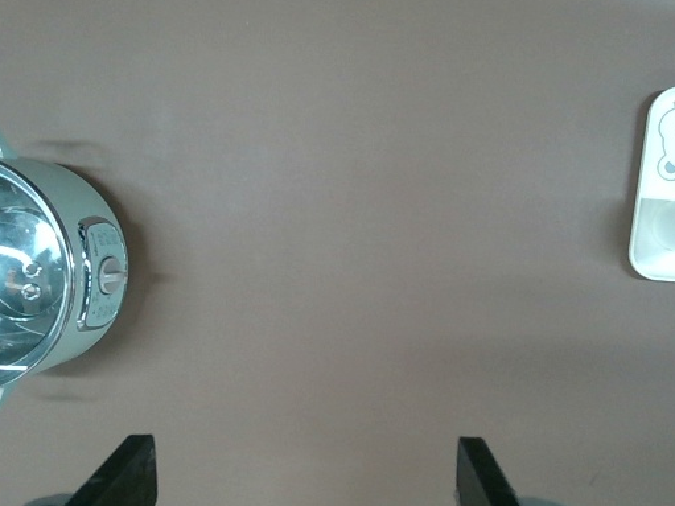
sensor-to-spot at <172, 186> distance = 62.4 cm
depth to the spot at <307, 397> = 63.1 cm
the spot at <291, 149> camera distance = 61.4 cm
distance the spot at <394, 328> to the spot at <583, 296> = 22.9 cm
viewer distance to the spot at <596, 256> = 60.5 cm
the spot at <394, 328> camera distance = 62.1 cm
